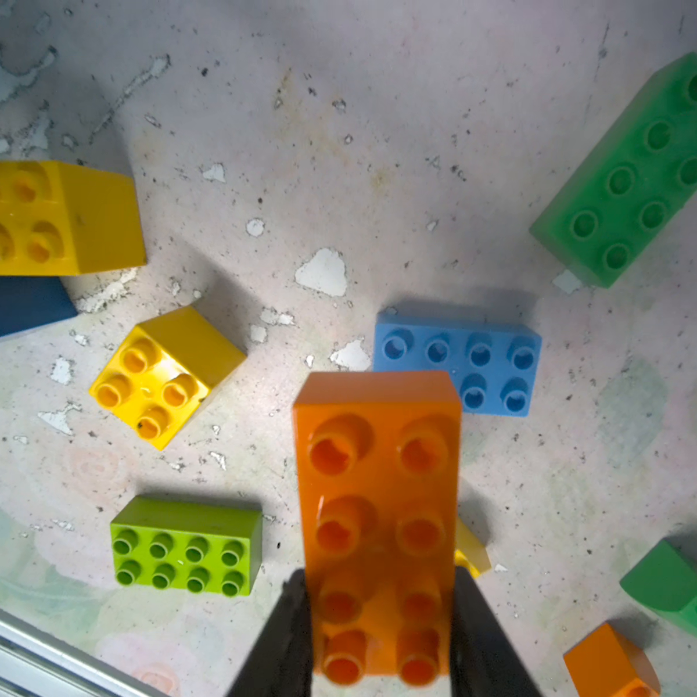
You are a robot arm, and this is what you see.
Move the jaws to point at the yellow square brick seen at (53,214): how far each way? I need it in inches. 3.9 in to the left, 2.8 in up
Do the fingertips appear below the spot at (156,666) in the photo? no
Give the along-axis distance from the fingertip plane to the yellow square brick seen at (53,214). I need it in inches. about 2.5 in
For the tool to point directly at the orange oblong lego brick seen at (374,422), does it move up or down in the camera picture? up
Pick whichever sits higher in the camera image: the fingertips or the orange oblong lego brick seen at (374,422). the orange oblong lego brick seen at (374,422)
